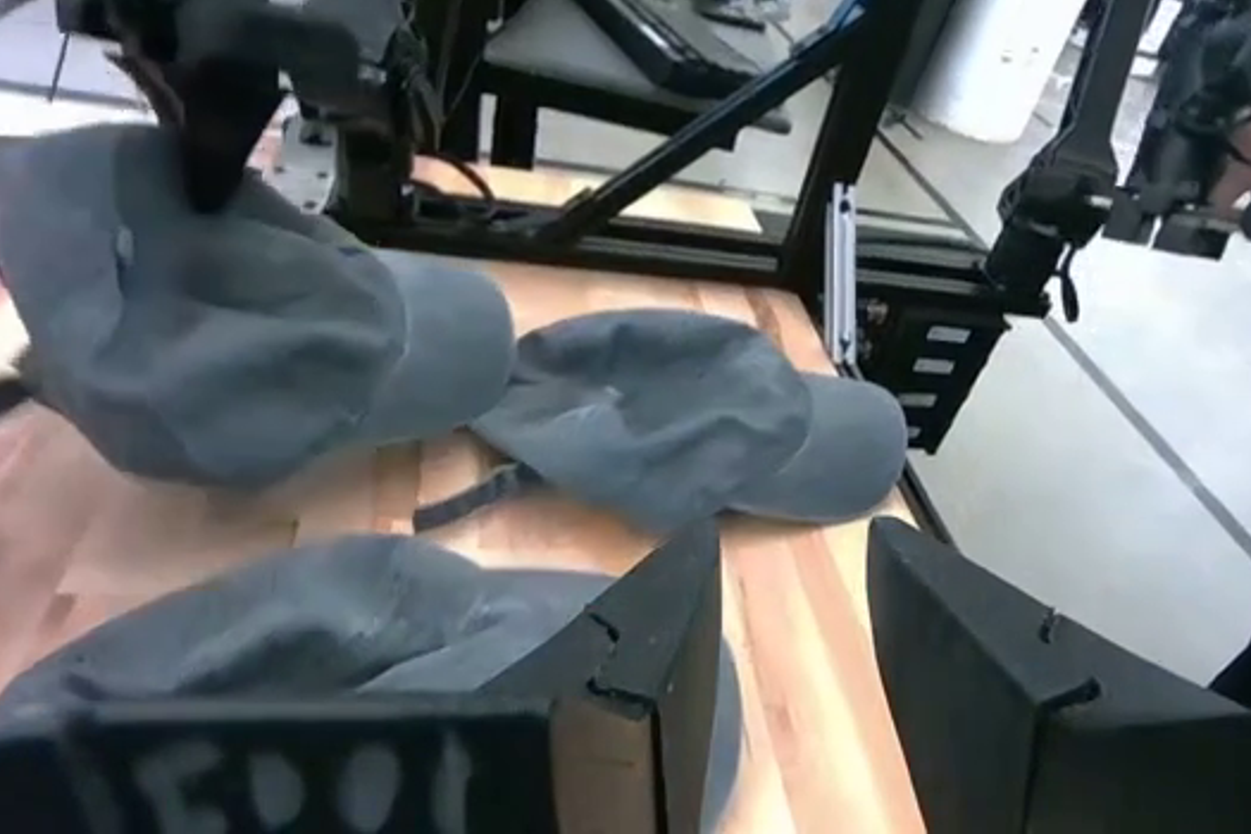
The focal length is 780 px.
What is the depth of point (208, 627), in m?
0.307
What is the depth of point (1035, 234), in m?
0.726
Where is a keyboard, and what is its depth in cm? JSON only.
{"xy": [654, 25], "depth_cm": 93.7}
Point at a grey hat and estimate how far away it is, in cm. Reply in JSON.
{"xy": [251, 346], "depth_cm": 33.2}
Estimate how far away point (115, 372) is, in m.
0.306
